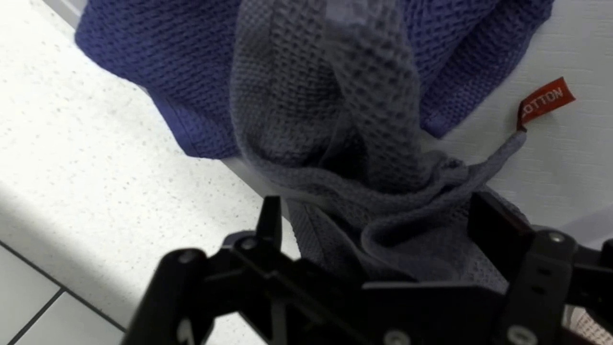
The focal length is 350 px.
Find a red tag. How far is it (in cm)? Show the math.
Position in the image: (546, 102)
Opposite edges: (533, 92), (546, 113)
Size in pixels = √((546 - 533)² + (113 - 92)²) = 25 px
Actual size ≈ 1.3 cm
Distance = focal length · actual size / size in pixels = 350 · 1.3 / 25 = 18.2 cm
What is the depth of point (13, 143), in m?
0.289
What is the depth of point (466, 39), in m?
0.178
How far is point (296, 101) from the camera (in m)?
0.160
